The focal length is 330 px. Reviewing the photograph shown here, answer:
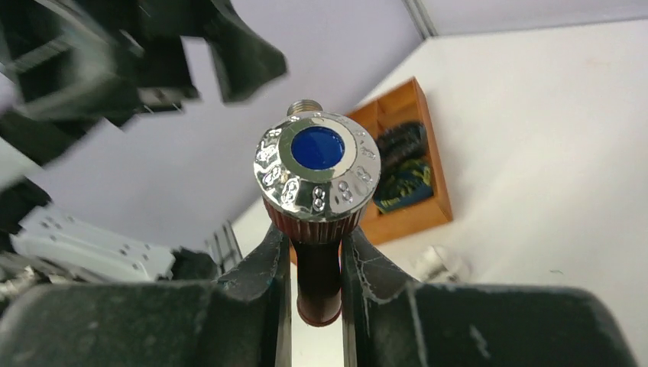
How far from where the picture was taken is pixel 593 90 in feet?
1.424

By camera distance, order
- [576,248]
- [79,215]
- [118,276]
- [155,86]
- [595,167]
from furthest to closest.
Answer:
[79,215]
[118,276]
[595,167]
[576,248]
[155,86]

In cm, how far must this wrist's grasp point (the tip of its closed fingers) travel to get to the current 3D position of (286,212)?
6.1

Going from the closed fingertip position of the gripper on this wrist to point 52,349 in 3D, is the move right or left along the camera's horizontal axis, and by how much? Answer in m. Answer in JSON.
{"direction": "left", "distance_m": 0.024}

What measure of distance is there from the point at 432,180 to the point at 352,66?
0.494 metres

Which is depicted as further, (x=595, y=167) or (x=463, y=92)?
(x=463, y=92)

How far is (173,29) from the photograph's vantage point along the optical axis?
22.8 cm

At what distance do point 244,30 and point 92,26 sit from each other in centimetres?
9.3

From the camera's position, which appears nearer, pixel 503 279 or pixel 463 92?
pixel 503 279

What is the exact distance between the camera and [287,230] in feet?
0.328

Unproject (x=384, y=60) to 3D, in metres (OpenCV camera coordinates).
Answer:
(0.161, -0.322, 0.853)

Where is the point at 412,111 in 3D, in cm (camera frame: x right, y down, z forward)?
(16.2, -13.3, 59.6)

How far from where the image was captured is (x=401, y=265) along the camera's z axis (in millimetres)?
432

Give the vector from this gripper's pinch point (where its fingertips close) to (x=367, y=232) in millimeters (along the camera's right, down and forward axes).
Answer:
(65, 49, 313)

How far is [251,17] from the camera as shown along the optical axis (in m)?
0.702

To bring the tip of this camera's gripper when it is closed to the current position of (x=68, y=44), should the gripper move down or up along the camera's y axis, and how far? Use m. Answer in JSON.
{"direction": "up", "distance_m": 0.079}

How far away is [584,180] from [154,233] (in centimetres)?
81.3

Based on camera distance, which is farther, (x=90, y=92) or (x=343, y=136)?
(x=90, y=92)

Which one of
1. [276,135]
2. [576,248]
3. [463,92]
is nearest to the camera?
[276,135]

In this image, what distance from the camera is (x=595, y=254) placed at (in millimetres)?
307

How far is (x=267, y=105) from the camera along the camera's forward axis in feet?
2.553

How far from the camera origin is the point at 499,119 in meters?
0.501

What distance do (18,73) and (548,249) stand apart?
1.427 feet

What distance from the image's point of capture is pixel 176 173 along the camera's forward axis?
2.466ft

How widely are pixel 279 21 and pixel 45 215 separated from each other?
0.564 metres

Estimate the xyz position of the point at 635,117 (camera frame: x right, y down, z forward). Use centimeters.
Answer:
(35.6, -7.7, 37.3)
